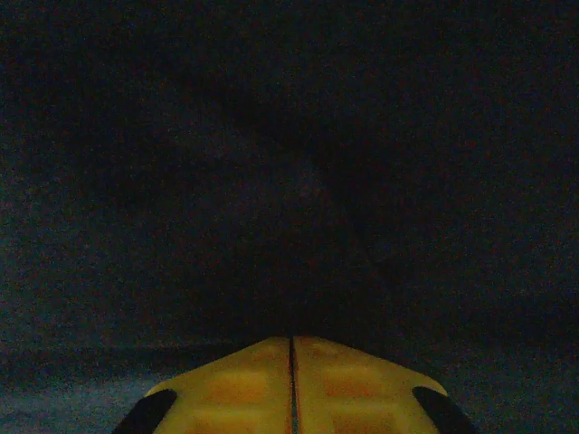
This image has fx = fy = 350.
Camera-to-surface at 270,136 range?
~74 millimeters

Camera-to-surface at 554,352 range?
~98 millimeters

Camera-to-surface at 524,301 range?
~92 millimeters

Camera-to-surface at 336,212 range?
~82 millimeters

